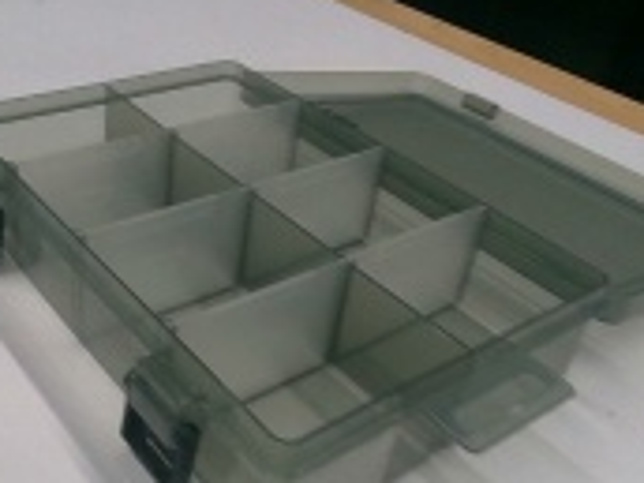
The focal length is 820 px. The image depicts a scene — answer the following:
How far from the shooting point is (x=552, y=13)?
61.04 inches

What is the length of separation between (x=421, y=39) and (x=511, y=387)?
0.379 metres

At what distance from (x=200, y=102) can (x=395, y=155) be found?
0.328 feet

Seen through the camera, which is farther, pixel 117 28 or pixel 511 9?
pixel 511 9

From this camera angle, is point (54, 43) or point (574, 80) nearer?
point (54, 43)

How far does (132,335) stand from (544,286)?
5.25 inches

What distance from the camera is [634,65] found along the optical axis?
1.524 metres

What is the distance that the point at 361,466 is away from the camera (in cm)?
20.5

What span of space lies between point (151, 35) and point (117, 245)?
295 millimetres

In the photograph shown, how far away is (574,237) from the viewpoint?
1.136 feet

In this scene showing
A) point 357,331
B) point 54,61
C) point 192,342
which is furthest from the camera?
point 54,61

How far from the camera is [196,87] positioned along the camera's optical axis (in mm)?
352

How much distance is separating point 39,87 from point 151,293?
0.664 feet

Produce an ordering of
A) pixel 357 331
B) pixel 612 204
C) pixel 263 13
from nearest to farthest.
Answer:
pixel 357 331, pixel 612 204, pixel 263 13

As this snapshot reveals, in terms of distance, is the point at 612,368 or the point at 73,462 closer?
the point at 73,462

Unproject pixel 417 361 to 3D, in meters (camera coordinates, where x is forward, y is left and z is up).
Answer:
(0.230, -0.026, -0.033)

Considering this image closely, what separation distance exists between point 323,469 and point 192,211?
0.100 meters

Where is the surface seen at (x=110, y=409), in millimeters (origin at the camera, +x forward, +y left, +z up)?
(233, 62, -50)

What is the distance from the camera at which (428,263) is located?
27.3 cm

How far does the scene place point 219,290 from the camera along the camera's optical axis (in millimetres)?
282

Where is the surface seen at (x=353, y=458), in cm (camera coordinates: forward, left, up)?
(20.0, -0.7, -5.3)

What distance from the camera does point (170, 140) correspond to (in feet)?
0.973

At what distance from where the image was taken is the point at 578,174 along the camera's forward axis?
1.299 ft
